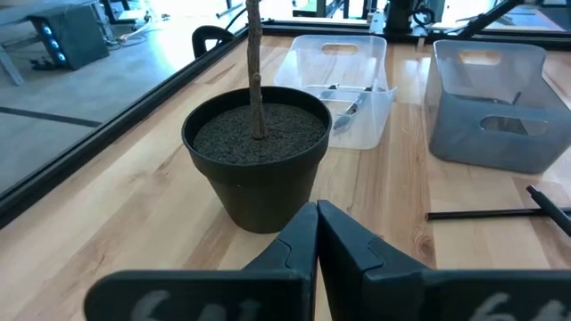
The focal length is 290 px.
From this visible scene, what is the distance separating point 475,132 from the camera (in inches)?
12.15

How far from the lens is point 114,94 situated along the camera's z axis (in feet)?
7.452

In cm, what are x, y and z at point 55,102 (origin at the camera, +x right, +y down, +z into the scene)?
(-178.4, -46.5, 219.3)

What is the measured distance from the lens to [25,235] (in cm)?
27.8

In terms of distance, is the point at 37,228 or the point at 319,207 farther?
the point at 37,228

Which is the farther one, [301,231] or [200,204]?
[200,204]

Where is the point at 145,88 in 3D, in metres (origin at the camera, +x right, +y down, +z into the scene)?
(-1.151, -0.605, 2.325)

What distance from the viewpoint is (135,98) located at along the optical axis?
2205 mm

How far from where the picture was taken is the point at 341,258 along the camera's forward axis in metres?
0.073

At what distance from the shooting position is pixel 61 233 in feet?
0.914

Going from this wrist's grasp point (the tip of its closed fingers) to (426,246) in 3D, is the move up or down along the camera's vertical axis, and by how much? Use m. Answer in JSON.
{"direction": "down", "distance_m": 0.056}

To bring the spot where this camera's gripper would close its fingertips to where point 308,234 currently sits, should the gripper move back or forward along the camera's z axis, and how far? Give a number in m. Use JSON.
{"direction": "back", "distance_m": 0.033}

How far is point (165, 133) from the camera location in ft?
1.352

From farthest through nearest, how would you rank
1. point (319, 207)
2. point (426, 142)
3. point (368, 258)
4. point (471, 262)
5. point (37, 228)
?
point (426, 142), point (37, 228), point (471, 262), point (319, 207), point (368, 258)

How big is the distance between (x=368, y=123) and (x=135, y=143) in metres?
0.311

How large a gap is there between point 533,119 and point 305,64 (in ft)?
1.092

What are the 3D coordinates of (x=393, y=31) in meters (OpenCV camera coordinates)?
(0.246, -0.306, 0.666)

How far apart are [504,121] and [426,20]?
1.551 feet

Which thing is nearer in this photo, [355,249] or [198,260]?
[355,249]

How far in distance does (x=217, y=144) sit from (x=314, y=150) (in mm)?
84

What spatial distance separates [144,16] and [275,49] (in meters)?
3.636

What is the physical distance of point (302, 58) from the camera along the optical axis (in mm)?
497

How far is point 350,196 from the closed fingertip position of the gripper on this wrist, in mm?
207

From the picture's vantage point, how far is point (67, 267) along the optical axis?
0.250m

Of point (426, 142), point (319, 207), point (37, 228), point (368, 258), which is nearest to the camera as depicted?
point (368, 258)

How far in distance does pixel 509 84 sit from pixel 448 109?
20.1 centimetres

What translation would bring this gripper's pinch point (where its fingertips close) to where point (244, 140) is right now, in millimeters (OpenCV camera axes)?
(-47, -39, 135)
